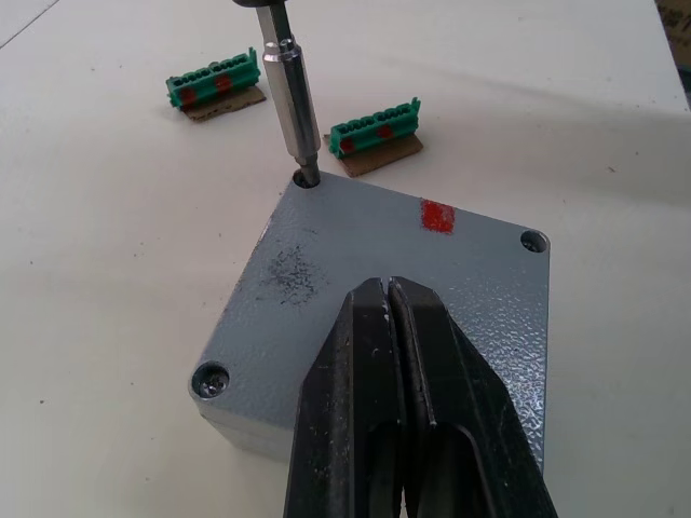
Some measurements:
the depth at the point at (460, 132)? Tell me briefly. The point at (460, 132) appears at a camera distance of 0.226 m.
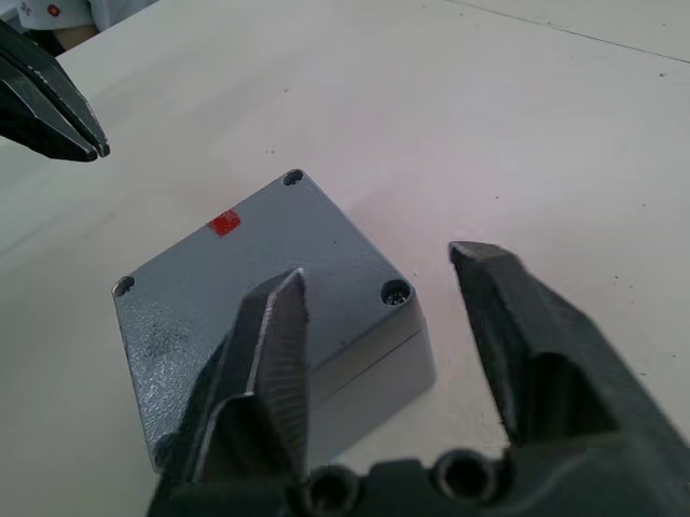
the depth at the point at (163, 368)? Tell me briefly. The point at (163, 368) appears at a camera distance of 0.108 m.
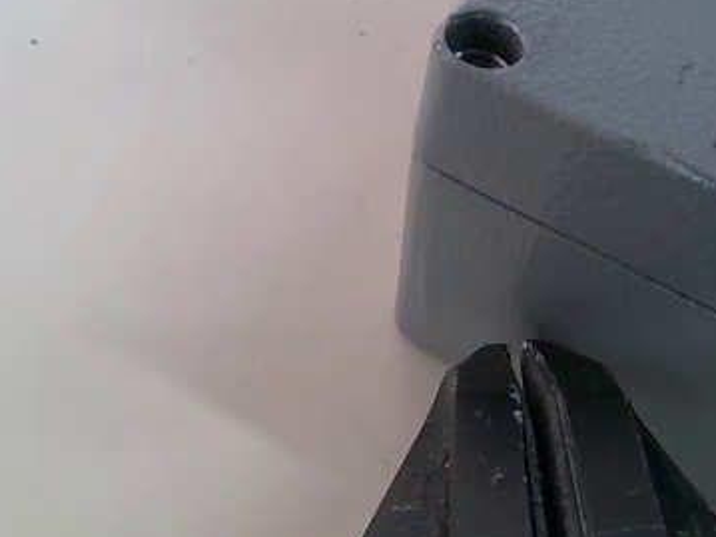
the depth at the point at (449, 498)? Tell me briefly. The point at (449, 498) appears at a camera distance of 0.066 m.
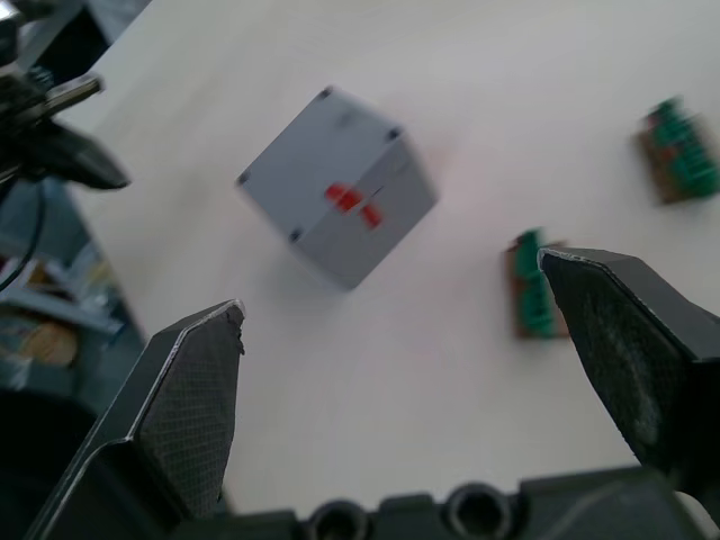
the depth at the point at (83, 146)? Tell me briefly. The point at (83, 146) appears at a camera distance of 0.280 m.
